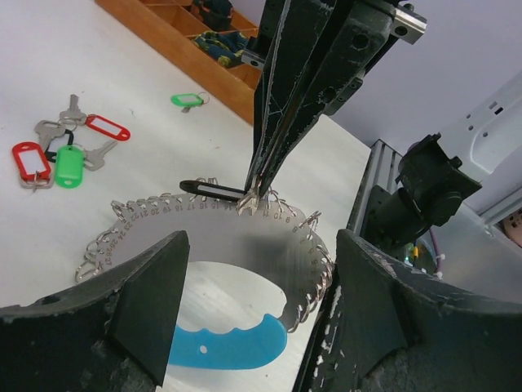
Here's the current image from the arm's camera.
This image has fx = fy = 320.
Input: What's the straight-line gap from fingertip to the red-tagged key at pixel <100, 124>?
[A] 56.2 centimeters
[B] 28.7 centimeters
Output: [B] 28.7 centimeters
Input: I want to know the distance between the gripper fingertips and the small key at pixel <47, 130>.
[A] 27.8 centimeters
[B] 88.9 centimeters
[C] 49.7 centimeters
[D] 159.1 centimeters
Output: [A] 27.8 centimeters
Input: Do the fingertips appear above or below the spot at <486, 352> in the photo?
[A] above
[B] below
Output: [A] above
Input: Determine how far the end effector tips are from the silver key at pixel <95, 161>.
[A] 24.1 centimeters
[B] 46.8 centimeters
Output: [A] 24.1 centimeters
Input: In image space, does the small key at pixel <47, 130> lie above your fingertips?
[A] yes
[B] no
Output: [A] yes
